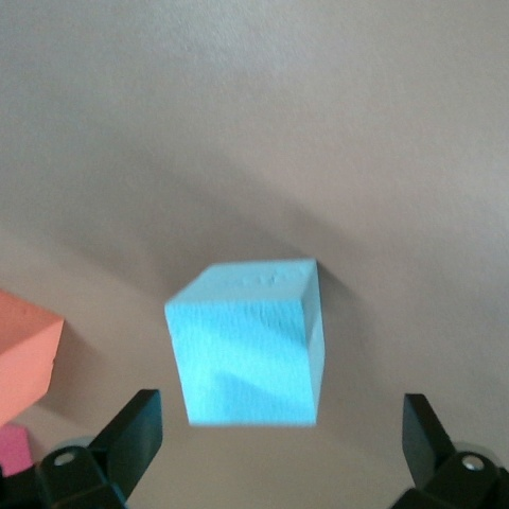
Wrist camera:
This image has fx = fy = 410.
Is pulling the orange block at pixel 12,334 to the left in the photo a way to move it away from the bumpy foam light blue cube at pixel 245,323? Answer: Yes
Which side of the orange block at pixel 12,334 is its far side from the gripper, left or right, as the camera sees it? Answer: Left
